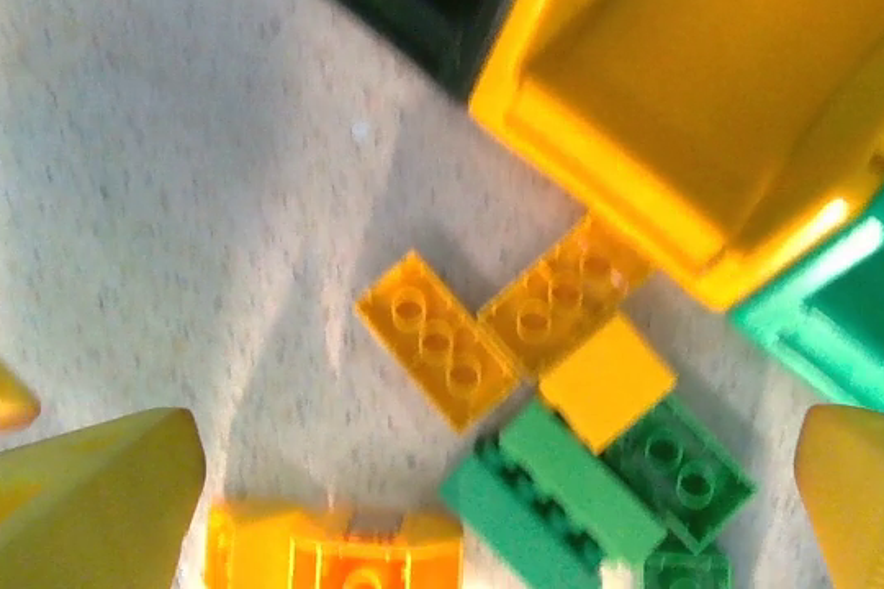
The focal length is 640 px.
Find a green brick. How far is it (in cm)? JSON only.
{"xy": [539, 442], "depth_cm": 22.5}
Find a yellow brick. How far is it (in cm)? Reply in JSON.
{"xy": [608, 383], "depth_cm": 22.6}
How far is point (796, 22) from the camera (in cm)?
26.8
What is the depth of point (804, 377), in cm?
22.9
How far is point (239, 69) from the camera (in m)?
0.286
